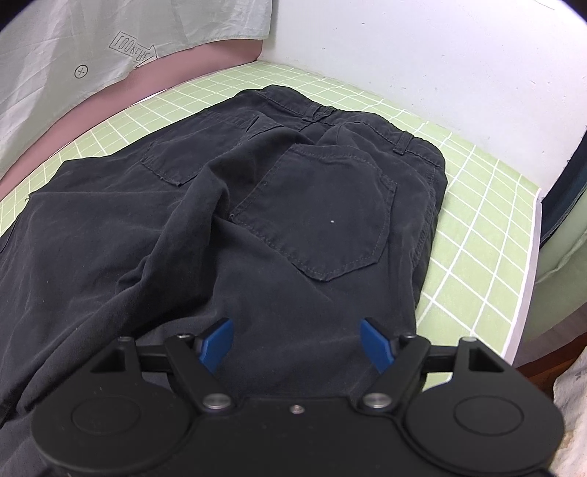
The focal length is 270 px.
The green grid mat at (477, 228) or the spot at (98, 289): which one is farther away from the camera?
The green grid mat at (477, 228)

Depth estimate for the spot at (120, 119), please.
Roughly 38.2 cm

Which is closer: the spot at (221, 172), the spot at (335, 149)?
The spot at (221, 172)

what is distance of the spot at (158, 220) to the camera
Roughly 21.7 cm

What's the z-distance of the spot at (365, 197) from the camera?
Roughly 23.4 cm

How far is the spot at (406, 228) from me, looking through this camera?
Roughly 22.1 cm

